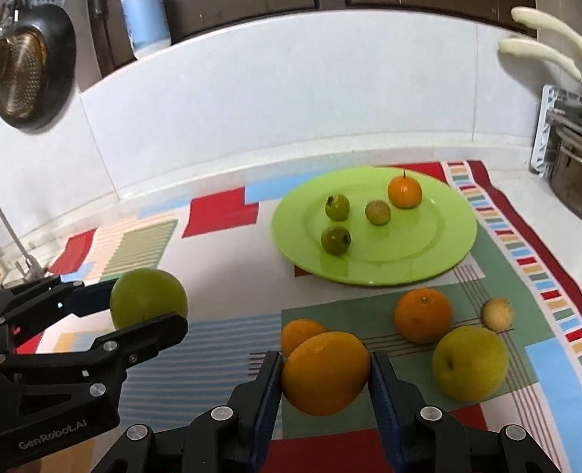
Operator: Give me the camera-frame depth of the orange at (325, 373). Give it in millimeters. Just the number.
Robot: 94
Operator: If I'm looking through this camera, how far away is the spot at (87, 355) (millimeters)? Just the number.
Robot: 94
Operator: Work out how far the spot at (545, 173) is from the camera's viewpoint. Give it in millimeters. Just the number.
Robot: 359
